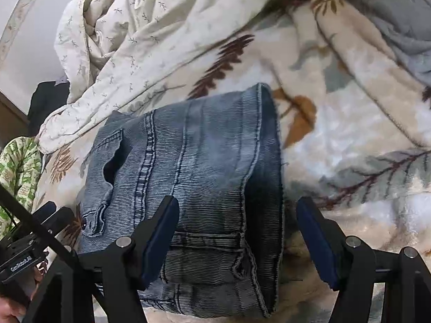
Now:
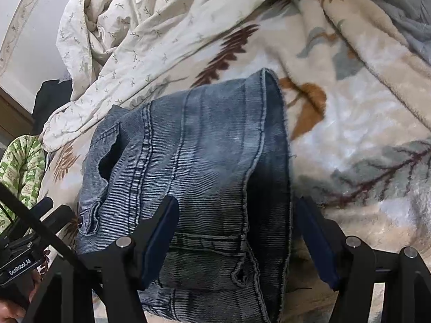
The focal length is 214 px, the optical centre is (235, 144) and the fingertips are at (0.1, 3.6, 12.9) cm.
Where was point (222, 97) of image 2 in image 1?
[221, 109]
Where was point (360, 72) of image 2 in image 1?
[348, 85]
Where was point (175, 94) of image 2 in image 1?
[177, 104]
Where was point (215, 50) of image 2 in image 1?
[212, 59]
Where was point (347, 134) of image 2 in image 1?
[334, 144]
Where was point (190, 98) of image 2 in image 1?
[191, 109]
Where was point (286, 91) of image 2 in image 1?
[279, 102]
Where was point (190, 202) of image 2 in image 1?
[193, 204]
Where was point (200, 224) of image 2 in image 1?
[202, 224]
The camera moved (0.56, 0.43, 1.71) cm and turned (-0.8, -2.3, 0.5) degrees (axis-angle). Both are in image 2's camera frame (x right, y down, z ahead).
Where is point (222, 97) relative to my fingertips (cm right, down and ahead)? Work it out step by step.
Same point in image 1: (221, 109)
Lens distortion: small
Corrected for the turn = (221, 109) rotated by (0.8, 2.3, -0.5) degrees = (229, 106)
Parallax in y = 106 - 97 = 9 px, too small to triangulate
Depth by eye ≈ 16.5 cm
Right of the camera = (x - centre x) × depth / focal length = (222 - 235) × 16.5 / 214 = -1.0 cm
Down from the camera = (y - centre y) × depth / focal length = (97 - 144) × 16.5 / 214 = -3.6 cm
Offset = (right, down, depth) - fingertips = (-1.0, -3.6, 16.5) - (0.1, 3.6, 12.9) = (-1.1, -7.2, 3.6) cm
Between the fingers? no
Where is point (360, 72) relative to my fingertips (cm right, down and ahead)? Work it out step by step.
Same point in image 1: (348, 85)
Lens distortion: too large to triangulate
Depth by eye ≈ 17.8 cm
Right of the camera ≈ 12.4 cm
Down from the camera ≈ -7.1 cm
Offset = (right, down, depth) - fingertips = (12.4, -7.1, 17.8) - (0.1, 3.6, 12.9) = (12.3, -10.7, 4.9) cm
Between the fingers? no
